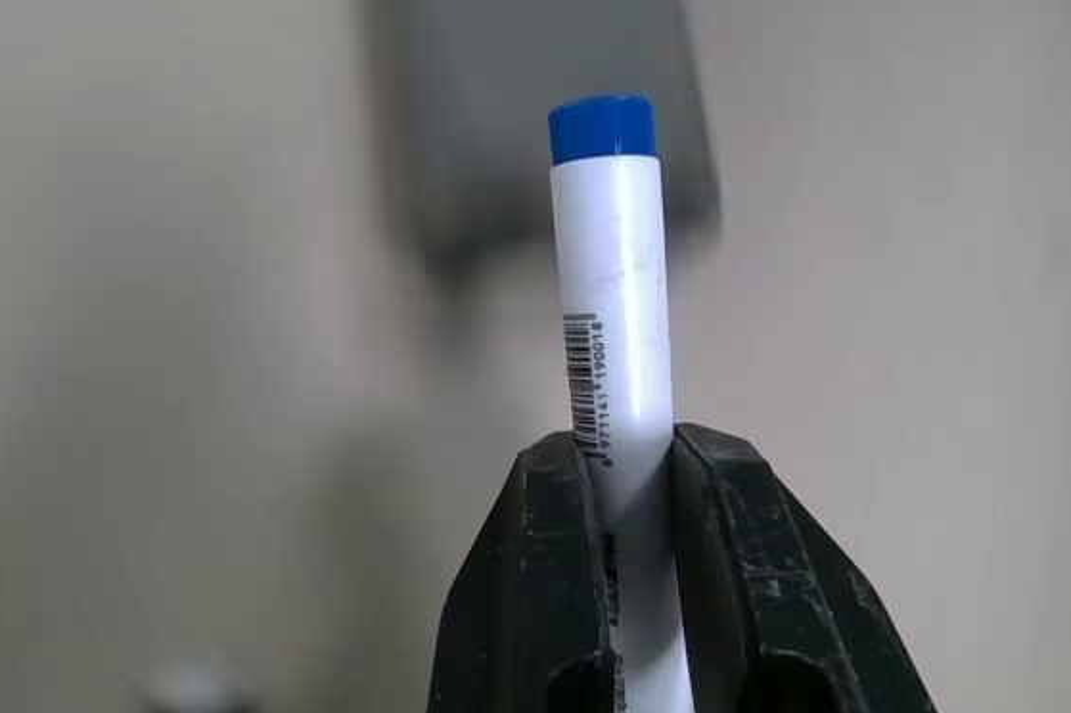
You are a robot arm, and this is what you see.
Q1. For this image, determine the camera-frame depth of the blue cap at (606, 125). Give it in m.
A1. 0.089

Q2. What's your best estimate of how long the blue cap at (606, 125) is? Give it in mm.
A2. 12

